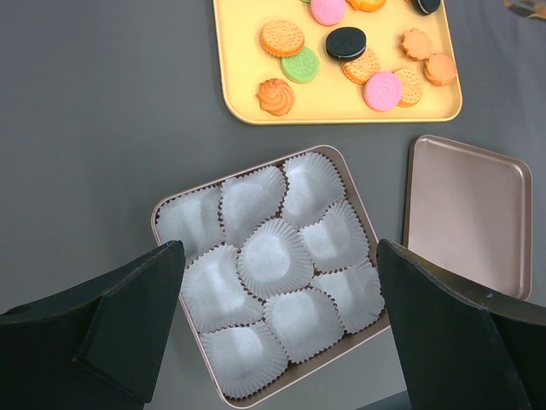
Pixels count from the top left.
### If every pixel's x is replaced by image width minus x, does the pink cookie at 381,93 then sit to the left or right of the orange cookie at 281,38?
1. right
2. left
2. left

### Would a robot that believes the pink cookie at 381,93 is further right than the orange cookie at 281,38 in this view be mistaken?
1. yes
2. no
2. no

